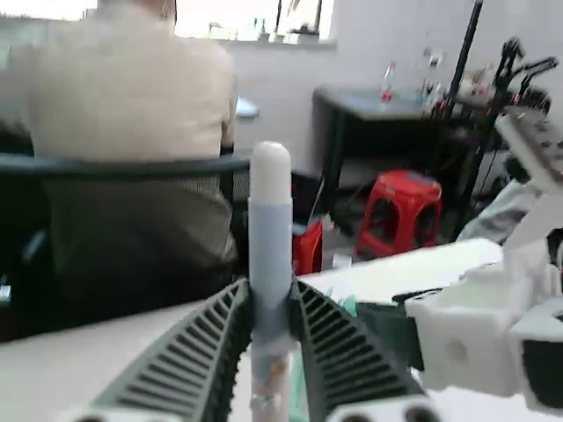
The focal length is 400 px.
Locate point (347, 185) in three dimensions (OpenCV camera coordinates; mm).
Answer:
(450, -187, 2724)

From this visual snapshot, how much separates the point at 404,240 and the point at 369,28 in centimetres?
134.5

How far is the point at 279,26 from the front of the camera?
2.310 meters

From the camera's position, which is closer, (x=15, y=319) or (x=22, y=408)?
(x=22, y=408)

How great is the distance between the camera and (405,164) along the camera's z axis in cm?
279.0

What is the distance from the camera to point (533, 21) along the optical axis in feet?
7.729

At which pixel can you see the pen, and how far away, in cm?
(269,229), 11.4 cm

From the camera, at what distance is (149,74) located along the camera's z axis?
0.675 metres

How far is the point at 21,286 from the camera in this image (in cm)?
72.8

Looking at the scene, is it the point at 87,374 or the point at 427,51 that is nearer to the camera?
the point at 87,374

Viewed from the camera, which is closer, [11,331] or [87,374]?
[87,374]

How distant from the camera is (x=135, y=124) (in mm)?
671

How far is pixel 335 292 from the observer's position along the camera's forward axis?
618 mm

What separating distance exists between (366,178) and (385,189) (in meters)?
0.585

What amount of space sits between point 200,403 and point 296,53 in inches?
100.23

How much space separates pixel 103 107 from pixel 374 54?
2.263 metres

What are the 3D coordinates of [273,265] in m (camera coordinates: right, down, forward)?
(-0.003, 0.016, 0.117)

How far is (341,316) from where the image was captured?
107 millimetres
